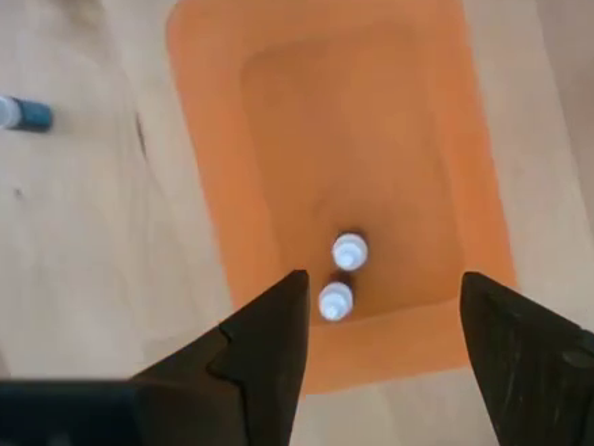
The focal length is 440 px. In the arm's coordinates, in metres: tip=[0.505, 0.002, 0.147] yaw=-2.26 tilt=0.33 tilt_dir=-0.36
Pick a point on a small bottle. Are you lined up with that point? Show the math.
Small bottle: at (4, 111)
Spot straight below the gripper: (395, 247)
Error right in the image ≈ -0.208 m
Error up in the image ≈ 0.073 m
Image right, in the arm's axes = (cos(yaw), sin(yaw)) = (cos(-2.26), sin(-2.26)) = (-0.636, -0.772)
Image up, in the arm's axes = (-sin(yaw), cos(yaw)) = (0.772, -0.636)
Move = error right * image right + error up * image up = -0.208 * (-0.636, -0.772) + 0.073 * (0.772, -0.636) = (0.189, 0.114) m
Target = tip + move = (0.505, 0.002) + (0.189, 0.114) = (0.694, 0.116) m
Distance to move = sqrt(0.189^2 + 0.114^2) = 0.221 m
Lined up (within 0.02 m)? 0.221 >= 0.02, so no
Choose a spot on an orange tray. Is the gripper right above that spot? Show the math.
Orange tray: at (324, 65)
Spot straight below the gripper: (395, 247)
Error right in the image ≈ -0.041 m
Error up in the image ≈ 0.103 m
Image right, in the arm's axes = (cos(yaw), sin(yaw)) = (cos(-2.26), sin(-2.26)) = (-0.636, -0.772)
Image up, in the arm's axes = (-sin(yaw), cos(yaw)) = (0.772, -0.636)
Move = error right * image right + error up * image up = -0.041 * (-0.636, -0.772) + 0.103 * (0.772, -0.636) = (0.106, -0.034) m
Target = tip + move = (0.505, 0.002) + (0.106, -0.034) = (0.611, -0.032) m
Distance to move = sqrt(0.106^2 + (-0.034)^2) = 0.111 m
Lined up (within 0.02 m)? 0.111 >= 0.02, so no
